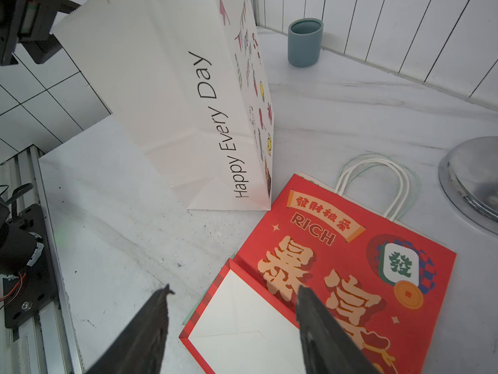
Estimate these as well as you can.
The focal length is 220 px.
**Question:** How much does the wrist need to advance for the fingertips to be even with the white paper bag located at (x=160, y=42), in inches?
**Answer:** About 4.8 inches along the axis.

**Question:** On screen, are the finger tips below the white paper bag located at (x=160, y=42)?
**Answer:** Yes.

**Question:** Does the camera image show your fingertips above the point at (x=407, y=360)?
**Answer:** Yes.

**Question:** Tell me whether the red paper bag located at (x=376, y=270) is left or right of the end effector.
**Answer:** Going by the photo, right.

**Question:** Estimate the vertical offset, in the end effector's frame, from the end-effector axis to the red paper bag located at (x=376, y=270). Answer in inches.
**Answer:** The gripper should go 5.0 inches down.

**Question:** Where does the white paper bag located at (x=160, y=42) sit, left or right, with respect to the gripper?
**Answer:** Left for the white paper bag located at (x=160, y=42).

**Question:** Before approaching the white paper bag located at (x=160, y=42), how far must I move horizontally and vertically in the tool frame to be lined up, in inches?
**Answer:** You'd move 2.1 inches left and 3.7 inches up.

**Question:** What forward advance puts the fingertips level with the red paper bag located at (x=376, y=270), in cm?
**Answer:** 12.8 centimetres more.

